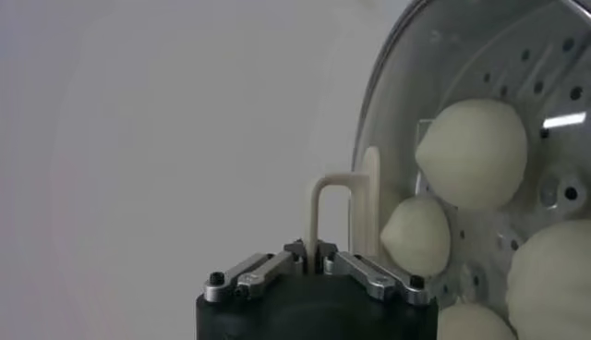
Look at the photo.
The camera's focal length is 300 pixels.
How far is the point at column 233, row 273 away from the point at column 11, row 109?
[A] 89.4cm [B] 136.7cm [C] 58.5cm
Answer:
C
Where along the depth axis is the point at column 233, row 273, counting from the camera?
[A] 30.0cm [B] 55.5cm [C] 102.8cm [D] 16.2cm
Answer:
D
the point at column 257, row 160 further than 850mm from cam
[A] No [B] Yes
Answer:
A
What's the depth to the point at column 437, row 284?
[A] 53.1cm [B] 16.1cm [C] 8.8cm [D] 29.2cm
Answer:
D
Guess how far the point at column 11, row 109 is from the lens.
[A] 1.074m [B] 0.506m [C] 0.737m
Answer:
B
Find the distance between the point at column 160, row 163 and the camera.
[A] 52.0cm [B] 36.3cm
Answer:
A
